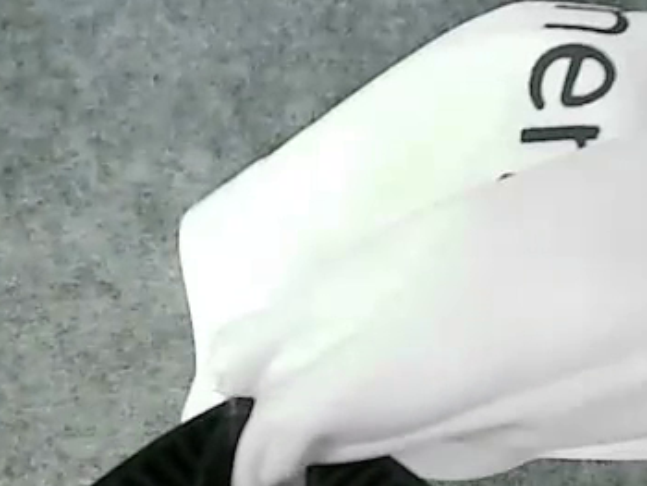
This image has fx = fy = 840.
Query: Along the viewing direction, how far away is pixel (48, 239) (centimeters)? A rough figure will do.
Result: about 17 cm
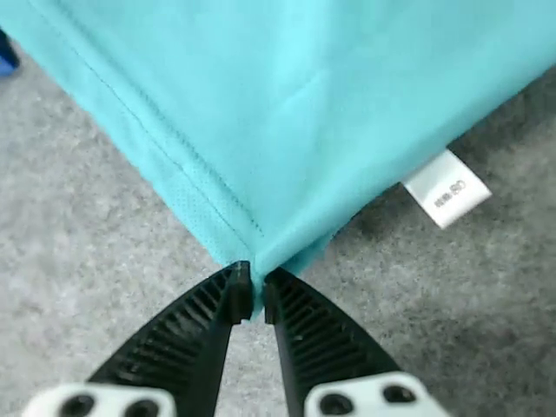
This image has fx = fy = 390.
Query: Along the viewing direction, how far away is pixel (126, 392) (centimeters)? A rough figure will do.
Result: about 7 cm
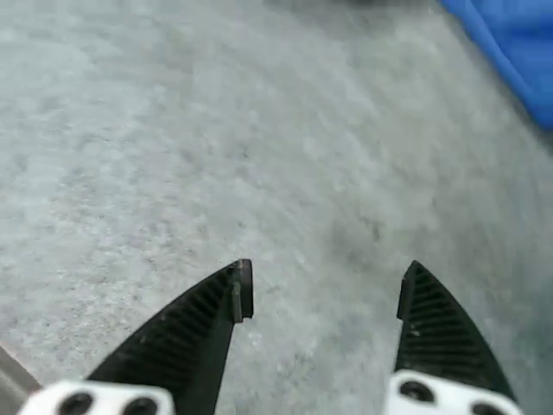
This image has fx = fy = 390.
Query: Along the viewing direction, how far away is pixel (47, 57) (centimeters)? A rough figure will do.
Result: about 17 cm
